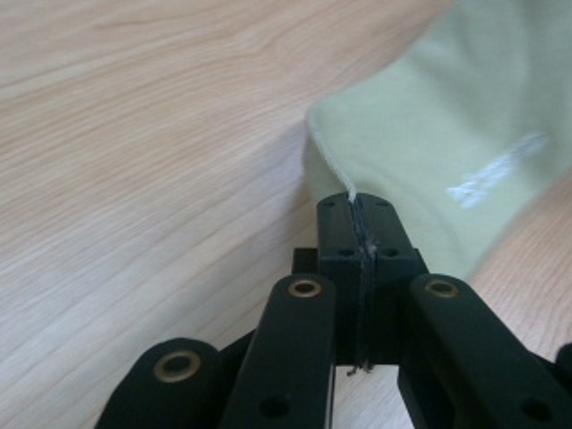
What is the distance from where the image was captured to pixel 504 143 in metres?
0.165

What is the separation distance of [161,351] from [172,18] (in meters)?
0.165

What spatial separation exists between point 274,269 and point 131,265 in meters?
0.047

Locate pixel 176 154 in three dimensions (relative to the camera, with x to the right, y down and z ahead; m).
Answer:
(-0.041, -0.023, 0.150)

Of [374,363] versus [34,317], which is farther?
[34,317]

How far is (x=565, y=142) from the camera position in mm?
166

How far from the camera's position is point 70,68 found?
0.534 ft

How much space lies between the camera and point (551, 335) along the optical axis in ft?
0.438

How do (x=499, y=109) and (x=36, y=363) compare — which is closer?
(x=36, y=363)

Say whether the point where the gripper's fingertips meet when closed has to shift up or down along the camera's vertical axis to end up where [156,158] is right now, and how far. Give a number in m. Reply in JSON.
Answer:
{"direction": "up", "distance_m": 0.029}

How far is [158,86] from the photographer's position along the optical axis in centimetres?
16.3

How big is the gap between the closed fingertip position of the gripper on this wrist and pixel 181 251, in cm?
5.8

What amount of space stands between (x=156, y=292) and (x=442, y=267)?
96 mm

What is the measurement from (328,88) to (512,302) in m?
0.116

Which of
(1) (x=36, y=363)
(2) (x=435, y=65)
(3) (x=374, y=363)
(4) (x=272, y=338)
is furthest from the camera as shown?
(2) (x=435, y=65)

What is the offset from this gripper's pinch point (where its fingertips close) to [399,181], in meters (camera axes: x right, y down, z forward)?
(0.027, -0.021, 0.039)

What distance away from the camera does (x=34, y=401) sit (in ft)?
0.372

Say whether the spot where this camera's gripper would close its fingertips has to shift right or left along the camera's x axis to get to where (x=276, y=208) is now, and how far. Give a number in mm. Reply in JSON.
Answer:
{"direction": "left", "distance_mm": 22}

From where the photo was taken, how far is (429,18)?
200 mm

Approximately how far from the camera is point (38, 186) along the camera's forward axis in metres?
0.140

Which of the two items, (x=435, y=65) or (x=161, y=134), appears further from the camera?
(x=435, y=65)

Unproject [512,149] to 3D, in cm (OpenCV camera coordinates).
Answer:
(10.0, -2.9, 16.5)

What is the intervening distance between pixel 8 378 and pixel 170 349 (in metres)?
0.084

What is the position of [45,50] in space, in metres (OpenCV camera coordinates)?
(-0.098, -0.067, 0.166)

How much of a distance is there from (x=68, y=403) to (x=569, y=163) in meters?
0.210

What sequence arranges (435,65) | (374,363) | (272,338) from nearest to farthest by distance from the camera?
(272,338) → (374,363) → (435,65)

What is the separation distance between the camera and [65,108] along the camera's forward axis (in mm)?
155
